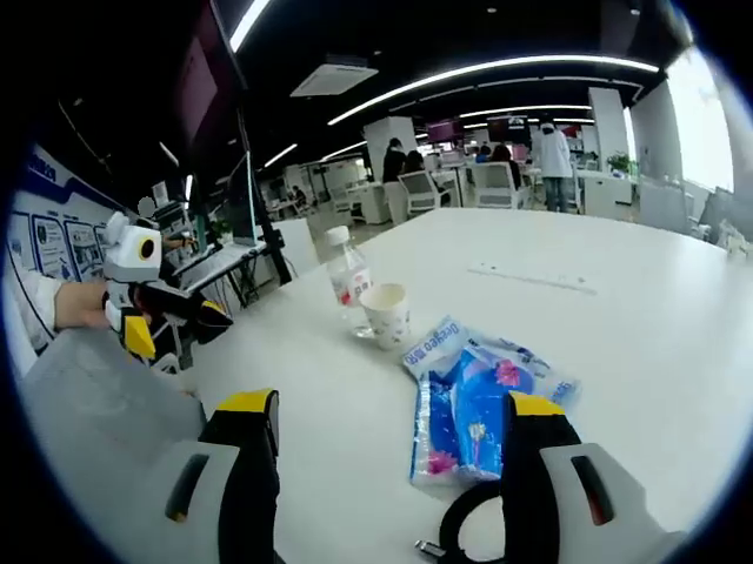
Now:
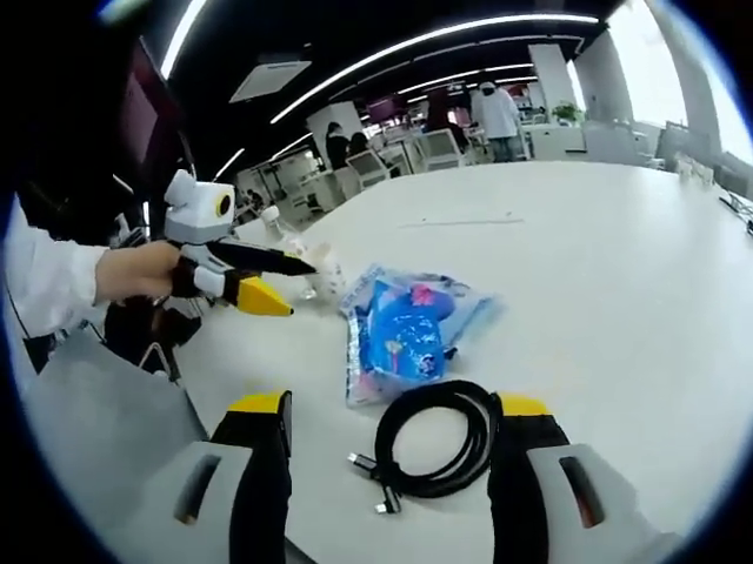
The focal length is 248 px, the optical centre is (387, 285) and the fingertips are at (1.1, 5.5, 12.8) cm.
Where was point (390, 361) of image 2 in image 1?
[473, 449]
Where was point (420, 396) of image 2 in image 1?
[492, 486]
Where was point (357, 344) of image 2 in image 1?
[427, 416]
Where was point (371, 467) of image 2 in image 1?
[439, 554]
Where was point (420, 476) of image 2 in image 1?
[486, 561]
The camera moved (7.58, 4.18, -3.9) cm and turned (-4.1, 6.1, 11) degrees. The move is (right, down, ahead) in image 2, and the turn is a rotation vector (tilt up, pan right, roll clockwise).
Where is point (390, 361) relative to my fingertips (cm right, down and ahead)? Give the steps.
Match in image 1: (473, 449)
Lens distortion: too large to triangulate
Estimated depth: about 22.1 cm
Right of the camera: about 0.2 cm
Down from the camera: about 7.0 cm
From the fingertips = (right, down, depth) - fingertips = (0.2, 7.0, 22.1) - (1.1, 5.5, 12.8) = (-0.9, 1.5, 9.3) cm
Would the fingertips close on that exact spot? no
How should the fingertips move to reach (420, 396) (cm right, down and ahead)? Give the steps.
Match in image 1: (492, 486)
Lens distortion: too large to triangulate
Estimated depth: about 20.4 cm
Right of the camera: about 2.9 cm
Down from the camera: about 9.9 cm
From the fingertips = (right, down, depth) - fingertips = (2.9, 9.9, 20.4) - (1.1, 5.5, 12.8) = (1.8, 4.4, 7.6) cm
Would the fingertips close on that exact spot? no
